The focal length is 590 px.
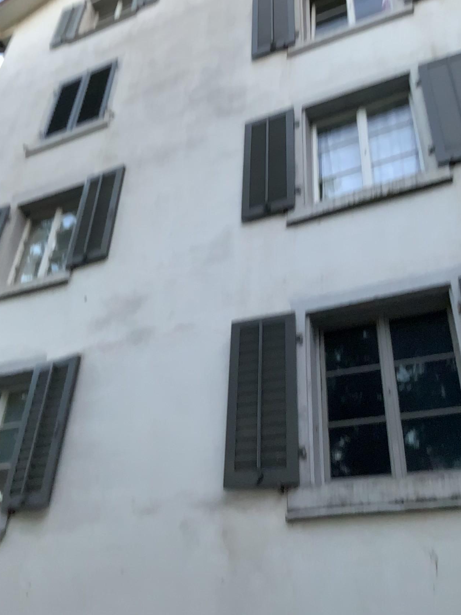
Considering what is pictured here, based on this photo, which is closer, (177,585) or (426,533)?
(426,533)

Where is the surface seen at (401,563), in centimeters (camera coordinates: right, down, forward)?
(99, 149, 344)

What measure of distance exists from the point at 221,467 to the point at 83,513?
4.11ft

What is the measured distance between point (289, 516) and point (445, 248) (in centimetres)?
229

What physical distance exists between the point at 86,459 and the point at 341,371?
2268 millimetres

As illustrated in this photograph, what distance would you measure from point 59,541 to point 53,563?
16 centimetres

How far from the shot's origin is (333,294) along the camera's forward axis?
185 inches

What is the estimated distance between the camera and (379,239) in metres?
4.80

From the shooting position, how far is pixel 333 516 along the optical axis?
3.72 meters

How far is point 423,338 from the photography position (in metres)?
4.34

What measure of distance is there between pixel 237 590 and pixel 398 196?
129 inches

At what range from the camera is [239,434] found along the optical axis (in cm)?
430

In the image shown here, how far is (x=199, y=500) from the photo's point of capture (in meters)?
4.26

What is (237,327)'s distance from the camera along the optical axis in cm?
483

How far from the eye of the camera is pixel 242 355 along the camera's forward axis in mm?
4653

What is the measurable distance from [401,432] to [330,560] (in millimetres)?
995

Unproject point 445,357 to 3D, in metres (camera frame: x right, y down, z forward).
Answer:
(1.53, 0.36, 4.21)

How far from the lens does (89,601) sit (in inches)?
166

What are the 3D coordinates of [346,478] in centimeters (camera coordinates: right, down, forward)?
(79, 116, 401)
